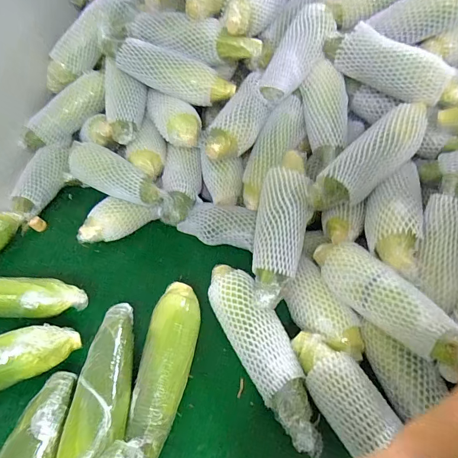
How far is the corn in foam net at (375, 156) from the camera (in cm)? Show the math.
Opposite edges: (314, 209), (427, 109)
Actual span ≈ 22.7 cm
Span in pixels = √((427 - 314)² + (209 - 109)²) = 151 px
Focal length ≈ 370 px
Depth = focal length × actual span / span in pixels = 370 × 22.7 / 151 = 55.6 cm
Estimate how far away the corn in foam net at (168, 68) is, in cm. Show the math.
Opposite edges: (117, 50), (231, 97)
Actual span ≈ 21.6 cm
Span in pixels = √((231 - 117)² + (97 - 50)²) = 123 px
Depth = focal length × actual span / span in pixels = 370 × 21.6 / 123 = 65.0 cm
